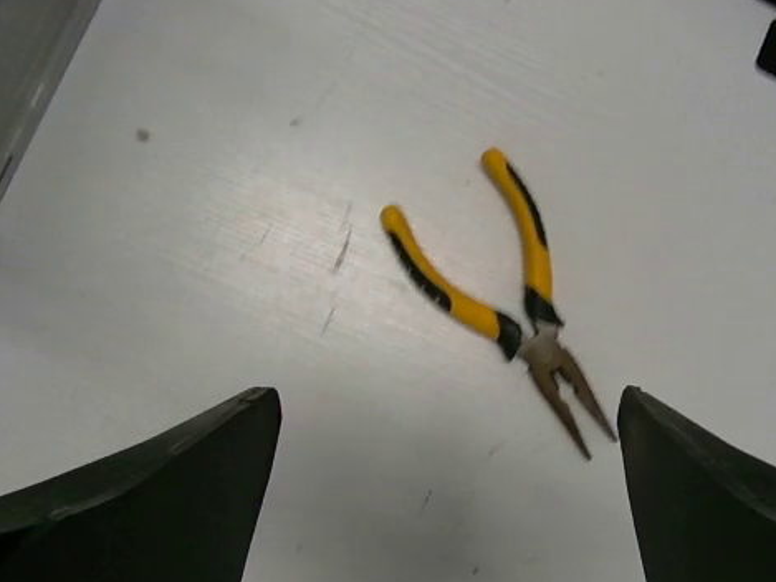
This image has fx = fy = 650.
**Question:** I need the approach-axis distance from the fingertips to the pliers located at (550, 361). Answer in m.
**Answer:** about 0.118 m

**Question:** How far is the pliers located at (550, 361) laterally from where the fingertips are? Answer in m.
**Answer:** 0.044 m right

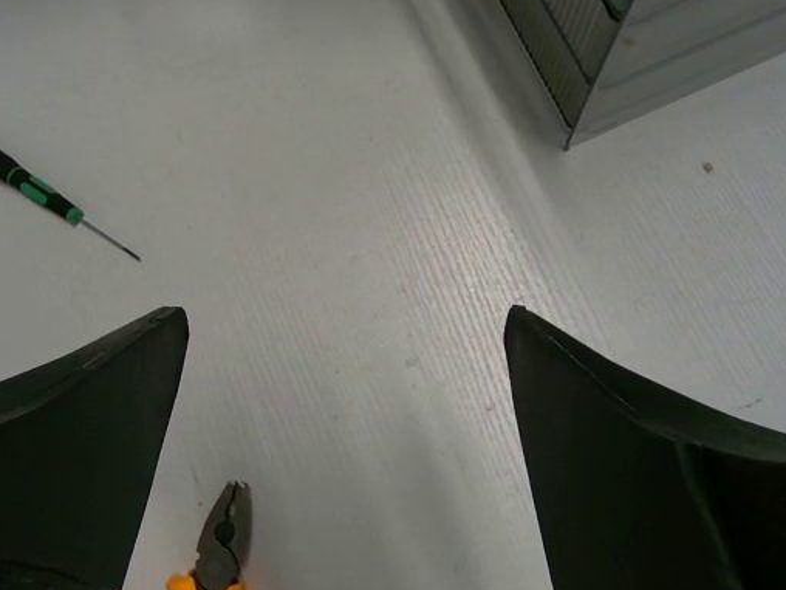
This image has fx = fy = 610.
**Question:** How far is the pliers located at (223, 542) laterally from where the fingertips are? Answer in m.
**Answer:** 0.067 m left

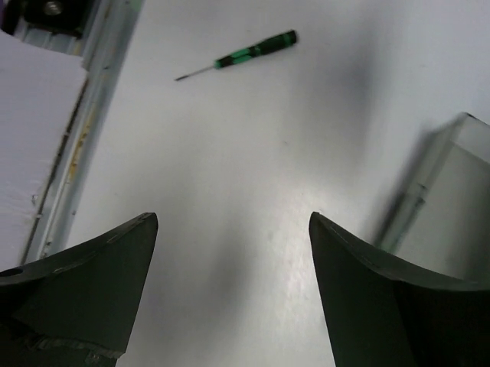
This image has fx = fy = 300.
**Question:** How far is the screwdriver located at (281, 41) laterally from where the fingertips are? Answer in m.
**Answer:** 0.045 m right

